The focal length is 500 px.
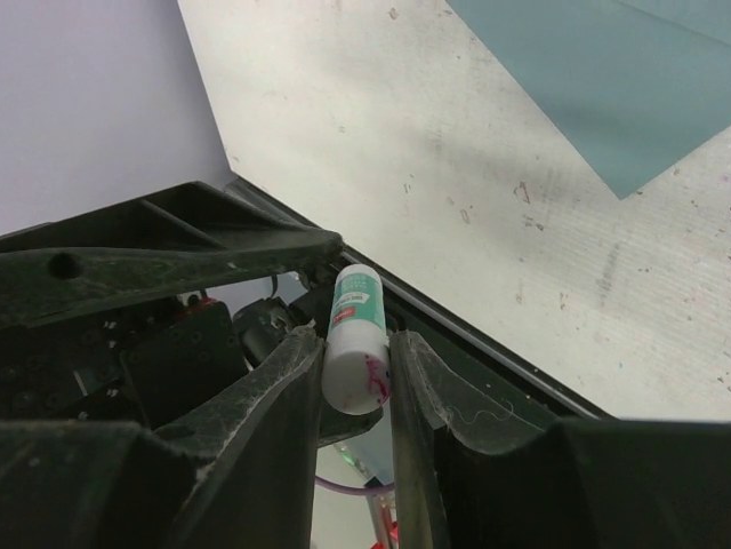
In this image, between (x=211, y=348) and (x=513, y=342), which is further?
(x=513, y=342)

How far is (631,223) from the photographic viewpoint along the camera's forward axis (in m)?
0.26

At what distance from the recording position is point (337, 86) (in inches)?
16.02

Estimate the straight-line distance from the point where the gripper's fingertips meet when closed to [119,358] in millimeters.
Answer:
92

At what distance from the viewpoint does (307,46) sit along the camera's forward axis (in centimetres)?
41.1

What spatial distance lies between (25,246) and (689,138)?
0.26 m

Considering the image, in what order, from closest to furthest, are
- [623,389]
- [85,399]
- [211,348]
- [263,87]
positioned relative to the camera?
[85,399] < [211,348] < [623,389] < [263,87]

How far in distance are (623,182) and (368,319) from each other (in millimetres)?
182

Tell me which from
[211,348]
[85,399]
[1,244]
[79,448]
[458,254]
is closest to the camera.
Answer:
[79,448]

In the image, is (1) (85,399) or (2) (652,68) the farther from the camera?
(2) (652,68)

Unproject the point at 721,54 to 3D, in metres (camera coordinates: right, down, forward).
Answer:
(0.141, -0.087, 0.193)

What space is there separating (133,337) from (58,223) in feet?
0.16

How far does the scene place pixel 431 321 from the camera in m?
0.48

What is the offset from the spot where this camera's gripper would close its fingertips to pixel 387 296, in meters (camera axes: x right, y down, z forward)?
(0.026, 0.005, 0.372)

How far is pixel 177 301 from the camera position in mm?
199

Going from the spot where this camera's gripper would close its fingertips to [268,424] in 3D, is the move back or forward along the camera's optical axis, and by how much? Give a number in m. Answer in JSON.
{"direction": "back", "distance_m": 0.075}

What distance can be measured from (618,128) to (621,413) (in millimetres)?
202

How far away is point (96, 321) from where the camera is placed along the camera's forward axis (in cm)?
17.3

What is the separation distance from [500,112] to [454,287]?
0.17 meters

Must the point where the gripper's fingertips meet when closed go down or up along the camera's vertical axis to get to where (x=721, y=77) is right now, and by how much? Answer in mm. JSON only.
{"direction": "up", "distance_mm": 97}

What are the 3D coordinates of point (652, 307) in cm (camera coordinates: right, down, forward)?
(16.3, 1.8, 27.9)

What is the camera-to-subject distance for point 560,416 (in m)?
0.40

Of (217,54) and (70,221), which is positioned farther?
(217,54)

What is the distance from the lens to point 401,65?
337 millimetres

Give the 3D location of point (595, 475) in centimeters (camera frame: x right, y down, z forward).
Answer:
(1.4, 1.3, 3.1)

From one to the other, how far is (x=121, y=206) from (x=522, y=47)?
0.693 feet

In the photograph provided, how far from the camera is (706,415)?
11.29 inches
